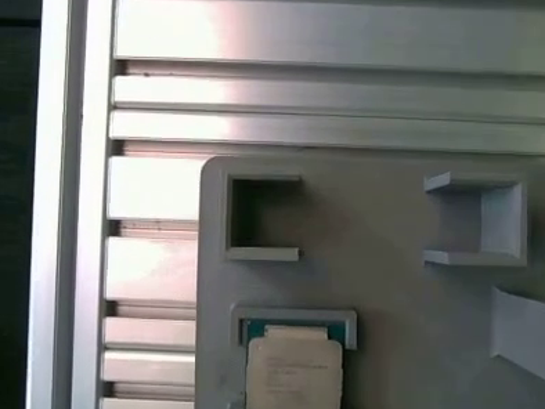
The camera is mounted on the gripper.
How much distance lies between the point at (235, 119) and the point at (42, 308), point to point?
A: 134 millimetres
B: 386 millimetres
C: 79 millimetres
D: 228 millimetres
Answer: A: 134 millimetres
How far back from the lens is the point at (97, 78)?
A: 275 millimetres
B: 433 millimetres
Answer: A: 275 millimetres
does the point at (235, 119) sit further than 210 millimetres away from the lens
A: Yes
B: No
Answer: A: Yes
